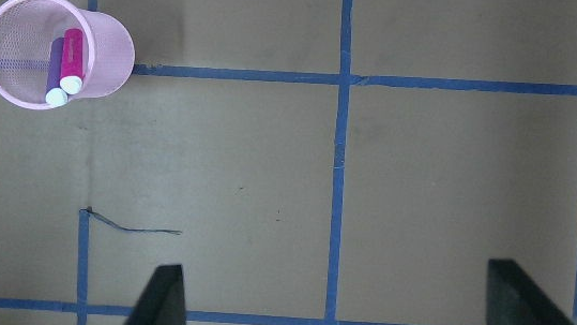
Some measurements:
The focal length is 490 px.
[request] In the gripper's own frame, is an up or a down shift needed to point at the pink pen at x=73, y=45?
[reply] up
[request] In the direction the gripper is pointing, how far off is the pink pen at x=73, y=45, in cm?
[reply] 24.8 cm
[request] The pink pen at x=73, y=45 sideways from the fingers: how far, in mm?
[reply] left 192 mm
